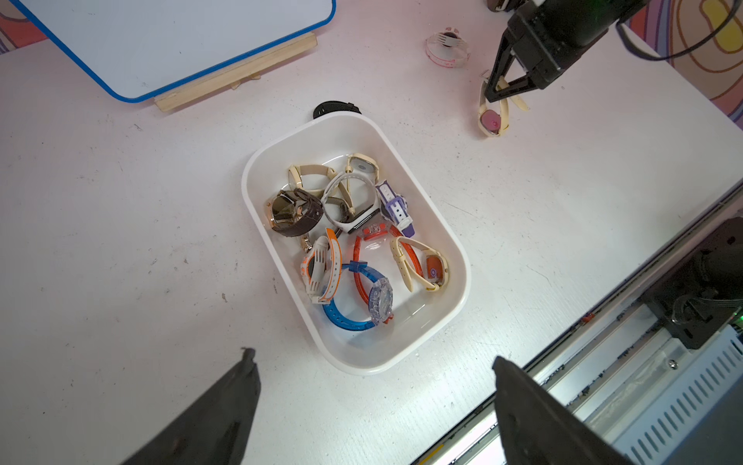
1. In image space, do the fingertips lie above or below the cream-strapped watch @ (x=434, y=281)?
The fingertips appear below the cream-strapped watch @ (x=434, y=281) in the camera image.
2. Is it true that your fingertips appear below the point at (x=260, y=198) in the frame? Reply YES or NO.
YES.
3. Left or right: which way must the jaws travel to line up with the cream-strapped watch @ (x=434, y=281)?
Should be right.
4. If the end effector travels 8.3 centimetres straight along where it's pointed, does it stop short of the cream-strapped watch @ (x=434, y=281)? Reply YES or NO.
YES
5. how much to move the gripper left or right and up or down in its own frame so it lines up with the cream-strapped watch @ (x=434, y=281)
Move the gripper 7.1 centimetres to the right and 9.6 centimetres down.
